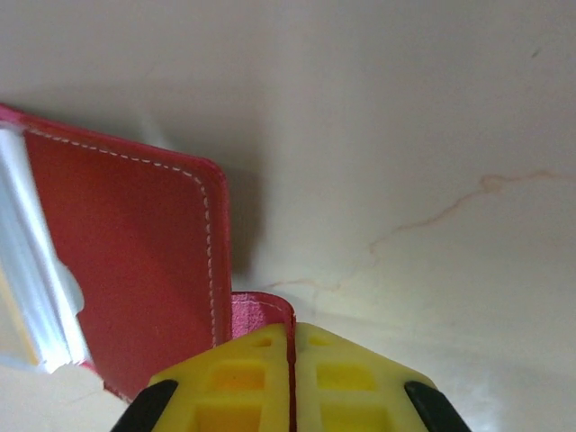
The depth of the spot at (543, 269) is 7.5 centimetres.
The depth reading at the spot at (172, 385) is 6.2 centimetres.
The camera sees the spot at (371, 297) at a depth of 9.1 centimetres.
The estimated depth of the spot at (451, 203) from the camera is 7.4 centimetres.
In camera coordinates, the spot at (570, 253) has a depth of 7.2 centimetres.
